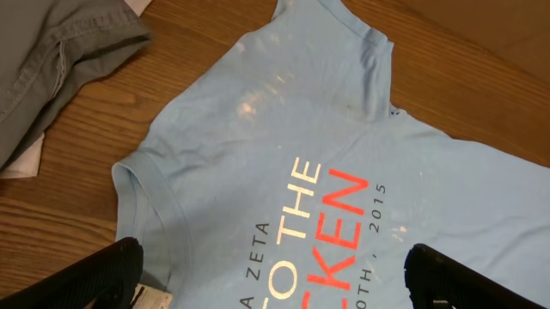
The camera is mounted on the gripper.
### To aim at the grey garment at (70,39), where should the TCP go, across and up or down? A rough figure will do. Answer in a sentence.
The horizontal and vertical correction to target the grey garment at (70,39) is 157 millimeters to the left and 59 millimeters up.

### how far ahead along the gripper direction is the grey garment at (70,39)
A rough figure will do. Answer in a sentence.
The approach-axis offset between the TCP and the grey garment at (70,39) is 158 millimeters.

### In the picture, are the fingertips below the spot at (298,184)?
Yes.

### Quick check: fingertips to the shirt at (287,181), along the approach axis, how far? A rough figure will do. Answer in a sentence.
Projected onto the approach axis, the distance from the fingertips to the shirt at (287,181) comes to 197 millimeters.

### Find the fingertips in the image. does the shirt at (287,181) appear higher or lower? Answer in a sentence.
In the image, the shirt at (287,181) appears higher than the fingertips.

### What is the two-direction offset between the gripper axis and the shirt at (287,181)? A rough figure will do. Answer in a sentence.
Aligning the claw with the shirt at (287,181) in the gripper's own frame takes 13 millimeters to the right and 92 millimeters down.

